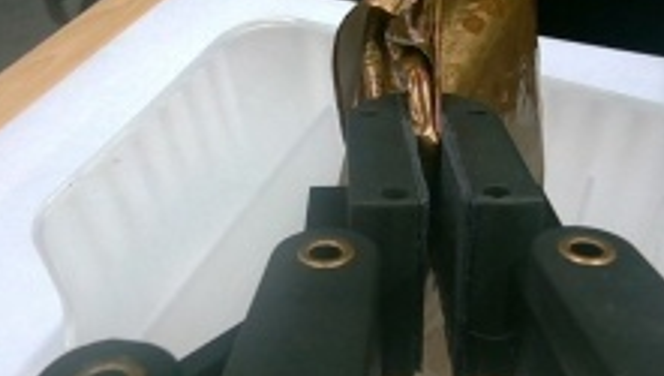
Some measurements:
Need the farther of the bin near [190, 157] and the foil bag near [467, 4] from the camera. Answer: bin
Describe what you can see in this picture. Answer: A black two-fingered gripper is holding a crumpled, shiny gold-brown packet over a translucent white plastic bin on a white surface.
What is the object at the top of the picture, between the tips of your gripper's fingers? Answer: A crumpled, shiny gold-brown packet
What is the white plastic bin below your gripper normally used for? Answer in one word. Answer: Storage
